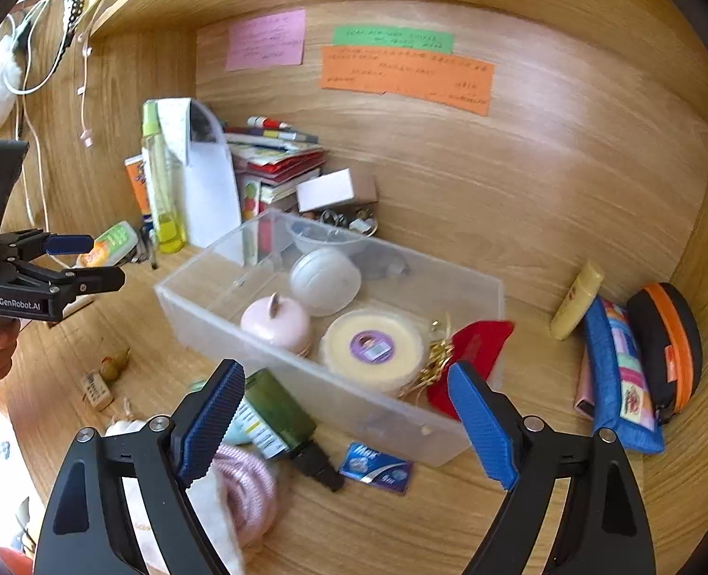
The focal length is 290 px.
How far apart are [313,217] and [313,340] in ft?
0.474

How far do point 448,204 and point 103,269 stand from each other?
1.153 feet

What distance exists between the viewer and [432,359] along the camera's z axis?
0.778 ft

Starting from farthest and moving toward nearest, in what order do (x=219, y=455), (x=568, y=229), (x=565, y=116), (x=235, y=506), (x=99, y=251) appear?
(x=99, y=251)
(x=568, y=229)
(x=565, y=116)
(x=219, y=455)
(x=235, y=506)

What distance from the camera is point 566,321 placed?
27.6cm

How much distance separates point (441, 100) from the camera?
0.862 feet

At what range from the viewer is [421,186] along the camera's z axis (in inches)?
13.05

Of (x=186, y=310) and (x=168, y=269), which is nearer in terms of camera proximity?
(x=186, y=310)

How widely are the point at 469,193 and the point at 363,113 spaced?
16.1 centimetres

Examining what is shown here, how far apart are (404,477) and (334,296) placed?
0.565ft

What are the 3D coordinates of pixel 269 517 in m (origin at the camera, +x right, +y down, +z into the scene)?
(-0.051, 0.142, 0.131)

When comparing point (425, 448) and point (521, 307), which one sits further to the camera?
point (521, 307)

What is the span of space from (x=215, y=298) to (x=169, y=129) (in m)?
0.205

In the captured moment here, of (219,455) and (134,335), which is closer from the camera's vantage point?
(219,455)

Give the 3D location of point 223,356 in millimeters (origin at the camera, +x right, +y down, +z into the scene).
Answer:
(-104, 55, 211)

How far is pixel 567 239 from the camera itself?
275 mm

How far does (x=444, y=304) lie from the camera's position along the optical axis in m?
0.282

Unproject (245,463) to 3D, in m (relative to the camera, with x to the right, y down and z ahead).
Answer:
(-0.068, 0.111, 0.149)

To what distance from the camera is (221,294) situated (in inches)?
10.65

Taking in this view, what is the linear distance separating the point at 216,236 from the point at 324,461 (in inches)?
11.96

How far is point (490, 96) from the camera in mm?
236

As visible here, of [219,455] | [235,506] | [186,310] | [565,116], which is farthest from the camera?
[565,116]

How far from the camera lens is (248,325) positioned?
0.734ft
